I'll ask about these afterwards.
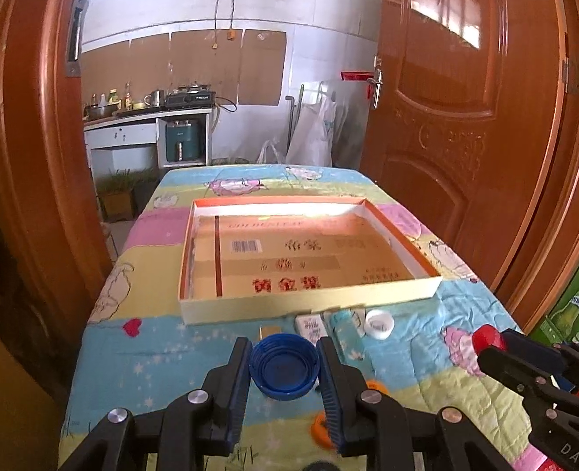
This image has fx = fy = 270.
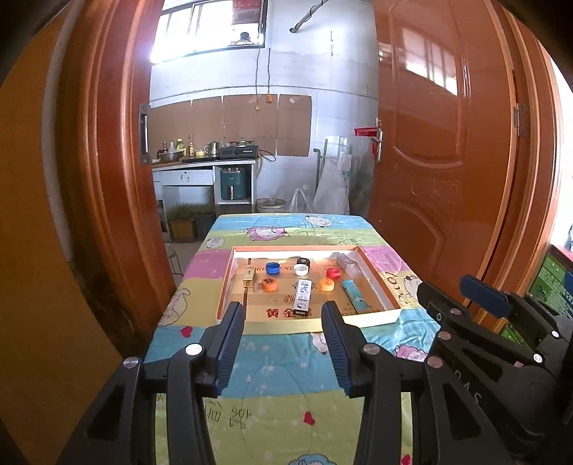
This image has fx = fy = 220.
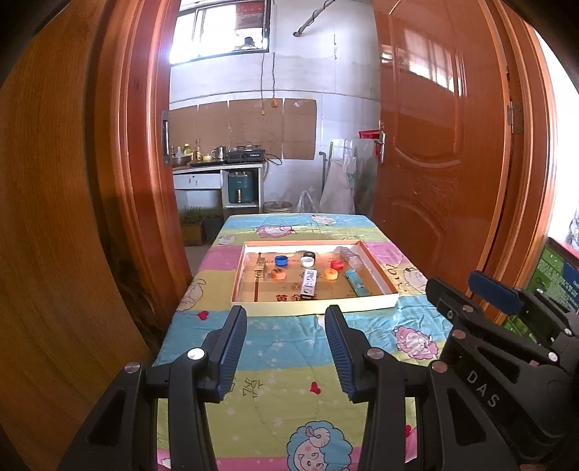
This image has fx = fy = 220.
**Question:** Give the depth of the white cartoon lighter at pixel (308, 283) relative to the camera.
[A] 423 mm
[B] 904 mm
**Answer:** A

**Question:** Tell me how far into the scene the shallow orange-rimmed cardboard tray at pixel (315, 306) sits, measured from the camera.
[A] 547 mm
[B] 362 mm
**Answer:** B

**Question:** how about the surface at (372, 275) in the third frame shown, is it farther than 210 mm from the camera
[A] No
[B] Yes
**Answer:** B

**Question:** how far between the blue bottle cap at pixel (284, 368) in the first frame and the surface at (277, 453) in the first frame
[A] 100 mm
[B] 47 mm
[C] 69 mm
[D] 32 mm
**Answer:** A

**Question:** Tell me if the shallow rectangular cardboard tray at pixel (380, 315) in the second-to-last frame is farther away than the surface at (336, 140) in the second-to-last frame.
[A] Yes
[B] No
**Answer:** B

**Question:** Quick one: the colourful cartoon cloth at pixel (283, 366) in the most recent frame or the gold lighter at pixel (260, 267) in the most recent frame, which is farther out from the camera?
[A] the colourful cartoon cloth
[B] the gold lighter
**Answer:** B

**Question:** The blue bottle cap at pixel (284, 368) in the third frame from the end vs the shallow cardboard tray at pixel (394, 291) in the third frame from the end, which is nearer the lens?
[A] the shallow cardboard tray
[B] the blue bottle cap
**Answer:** B

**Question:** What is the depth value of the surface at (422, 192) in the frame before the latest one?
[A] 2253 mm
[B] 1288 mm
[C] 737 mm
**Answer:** C

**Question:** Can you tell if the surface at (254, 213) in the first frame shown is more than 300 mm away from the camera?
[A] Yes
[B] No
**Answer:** A

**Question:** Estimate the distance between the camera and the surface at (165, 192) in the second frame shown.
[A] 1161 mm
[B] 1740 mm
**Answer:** B

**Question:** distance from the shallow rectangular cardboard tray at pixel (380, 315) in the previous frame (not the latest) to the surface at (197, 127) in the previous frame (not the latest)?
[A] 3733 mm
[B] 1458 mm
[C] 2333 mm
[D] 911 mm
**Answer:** C

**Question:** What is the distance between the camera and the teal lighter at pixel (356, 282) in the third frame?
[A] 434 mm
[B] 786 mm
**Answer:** A

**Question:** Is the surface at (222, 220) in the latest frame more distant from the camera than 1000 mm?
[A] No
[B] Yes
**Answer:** B

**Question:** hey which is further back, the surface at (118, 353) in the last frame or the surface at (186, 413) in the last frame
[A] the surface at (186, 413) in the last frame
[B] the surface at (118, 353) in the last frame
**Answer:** B

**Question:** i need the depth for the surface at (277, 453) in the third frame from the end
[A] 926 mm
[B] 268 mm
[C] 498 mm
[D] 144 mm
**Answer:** D

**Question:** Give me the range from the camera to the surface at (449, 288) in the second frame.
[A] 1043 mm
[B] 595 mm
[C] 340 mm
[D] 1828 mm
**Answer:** B

